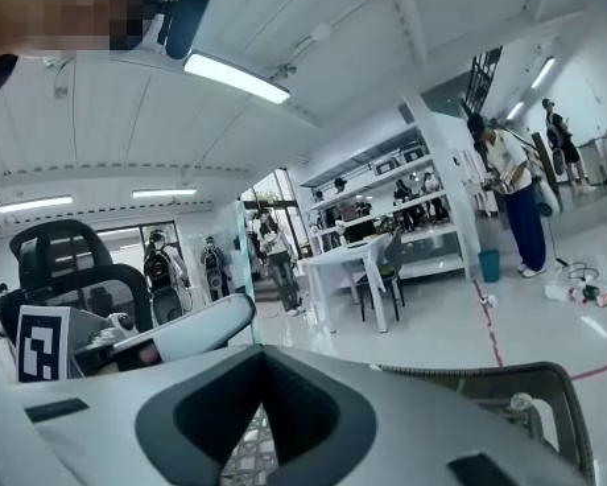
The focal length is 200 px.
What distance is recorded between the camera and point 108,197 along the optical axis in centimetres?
235.3

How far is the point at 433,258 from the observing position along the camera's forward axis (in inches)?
94.90

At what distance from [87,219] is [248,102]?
362.5 centimetres

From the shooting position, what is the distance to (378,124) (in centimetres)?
551.1

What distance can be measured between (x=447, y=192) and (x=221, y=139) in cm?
283.7

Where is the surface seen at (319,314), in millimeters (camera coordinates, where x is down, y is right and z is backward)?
(783, 193, -2127)

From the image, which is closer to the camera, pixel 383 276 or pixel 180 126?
pixel 383 276

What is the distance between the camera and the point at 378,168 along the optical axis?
227.3 centimetres

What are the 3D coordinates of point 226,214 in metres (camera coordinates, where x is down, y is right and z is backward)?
(-0.682, -1.814, -4.430)

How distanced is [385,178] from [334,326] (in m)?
1.696

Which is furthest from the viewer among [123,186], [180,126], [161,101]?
[123,186]

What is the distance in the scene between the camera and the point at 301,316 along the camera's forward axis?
2224mm

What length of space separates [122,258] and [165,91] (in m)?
3.465

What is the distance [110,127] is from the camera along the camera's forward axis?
1272 mm

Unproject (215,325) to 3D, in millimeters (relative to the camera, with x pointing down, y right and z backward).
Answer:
(56, -57, -118)

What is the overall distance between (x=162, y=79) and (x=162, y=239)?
1510 mm

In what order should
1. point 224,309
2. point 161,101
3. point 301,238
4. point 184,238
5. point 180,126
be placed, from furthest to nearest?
point 301,238 → point 184,238 → point 180,126 → point 161,101 → point 224,309

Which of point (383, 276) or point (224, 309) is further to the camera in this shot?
point (383, 276)

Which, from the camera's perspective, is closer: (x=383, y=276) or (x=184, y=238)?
(x=383, y=276)

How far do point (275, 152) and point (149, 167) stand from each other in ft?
6.905

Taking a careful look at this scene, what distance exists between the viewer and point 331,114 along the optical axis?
2.724 metres

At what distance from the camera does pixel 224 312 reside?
0.408 ft

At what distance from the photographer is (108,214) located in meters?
2.707
